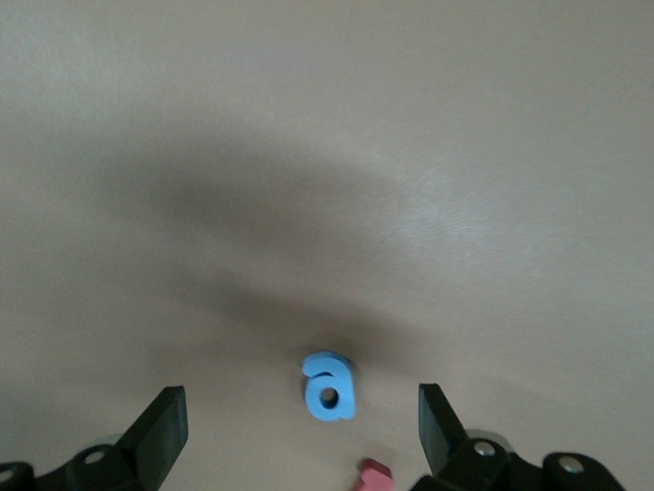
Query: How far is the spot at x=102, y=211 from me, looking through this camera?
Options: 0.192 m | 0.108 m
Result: 0.192 m
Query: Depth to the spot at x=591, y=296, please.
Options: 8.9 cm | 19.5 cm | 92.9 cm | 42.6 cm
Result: 19.5 cm
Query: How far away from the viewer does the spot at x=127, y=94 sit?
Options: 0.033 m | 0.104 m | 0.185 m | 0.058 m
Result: 0.185 m
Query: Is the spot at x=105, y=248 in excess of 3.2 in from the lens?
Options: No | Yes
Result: Yes
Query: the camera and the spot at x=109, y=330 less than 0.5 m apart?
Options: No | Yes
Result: Yes
